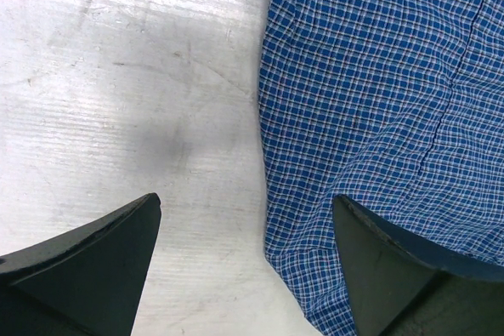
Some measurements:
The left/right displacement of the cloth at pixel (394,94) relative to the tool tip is 9.0 centimetres to the right.
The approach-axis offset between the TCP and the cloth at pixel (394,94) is 8.7 centimetres.
